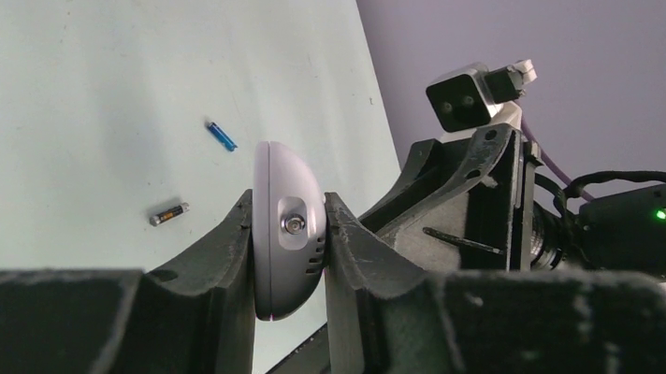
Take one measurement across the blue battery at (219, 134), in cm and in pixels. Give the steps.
True size ≈ 4.3 cm
Edges: (208, 122), (233, 149)
Size in the image = √((233 - 208)² + (149 - 122)²) = 37 px
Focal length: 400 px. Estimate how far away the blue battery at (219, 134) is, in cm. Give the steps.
Depth = focal length × true size / size in the image = 400 × 4.3 / 37 = 46.5 cm
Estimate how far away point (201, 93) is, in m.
0.468
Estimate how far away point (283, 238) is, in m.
0.102
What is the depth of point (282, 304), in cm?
10.5
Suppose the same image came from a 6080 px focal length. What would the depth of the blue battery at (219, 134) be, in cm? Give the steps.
Depth = focal length × true size / size in the image = 6080 × 4.3 / 37 = 706.6 cm
